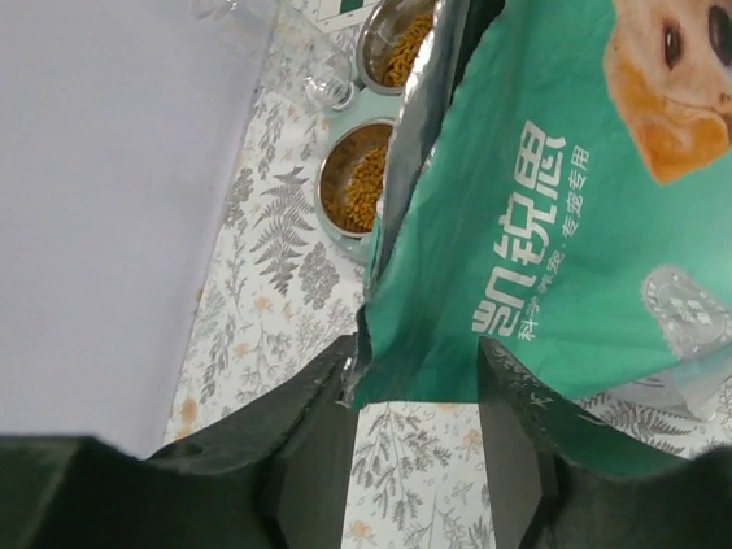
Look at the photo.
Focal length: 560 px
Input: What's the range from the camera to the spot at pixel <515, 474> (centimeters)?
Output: It's 8.6 centimeters away.
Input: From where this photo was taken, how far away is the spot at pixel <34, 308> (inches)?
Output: That's 23.6 inches.
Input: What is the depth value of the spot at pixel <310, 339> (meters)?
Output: Close to 0.601 meters.
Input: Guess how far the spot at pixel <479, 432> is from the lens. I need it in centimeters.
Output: Around 46.4 centimeters.
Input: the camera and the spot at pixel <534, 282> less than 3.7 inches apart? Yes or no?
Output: No
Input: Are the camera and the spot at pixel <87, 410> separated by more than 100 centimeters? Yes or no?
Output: No
